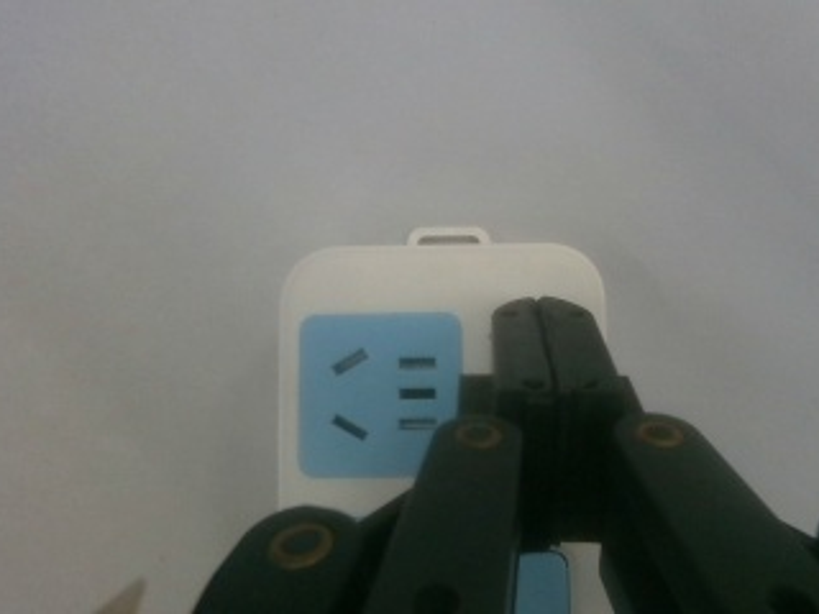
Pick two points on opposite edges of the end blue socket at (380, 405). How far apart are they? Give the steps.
Actual span: about 3.5 cm
Opposite edges: (380, 313), (380, 477)
Span in the image = 477 - 313 = 164 px
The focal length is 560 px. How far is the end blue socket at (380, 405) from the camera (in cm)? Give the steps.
Depth = focal length * actual span / span in the image = 560 * 3.5 / 164 = 12.0 cm
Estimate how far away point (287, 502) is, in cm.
11.6
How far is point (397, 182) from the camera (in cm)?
15.1
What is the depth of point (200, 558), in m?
0.14
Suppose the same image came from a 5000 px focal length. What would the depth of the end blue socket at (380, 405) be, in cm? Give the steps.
Depth = focal length * actual span / span in the image = 5000 * 3.5 / 164 = 106.7 cm
